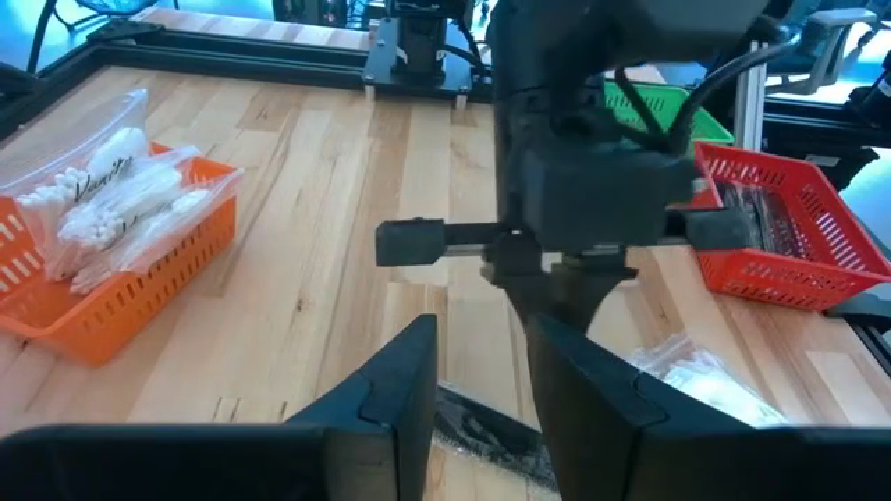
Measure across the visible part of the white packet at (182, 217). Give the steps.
True span ~ 12.8 cm
Opposite edges: (80, 293), (243, 173)
Span in the image = sqrt((243 - 80)**2 + (293 - 173)**2) = 202 px
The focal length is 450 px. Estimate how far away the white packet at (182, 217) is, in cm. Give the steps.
Distance = focal length * true span / span in the image = 450 * 12.8 / 202 = 28.5 cm
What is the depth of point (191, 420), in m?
0.251
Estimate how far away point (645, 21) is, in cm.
14.7
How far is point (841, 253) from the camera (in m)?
0.359
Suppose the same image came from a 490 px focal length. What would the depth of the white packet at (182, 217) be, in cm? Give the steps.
Distance = focal length * true span / span in the image = 490 * 12.8 / 202 = 31.0 cm
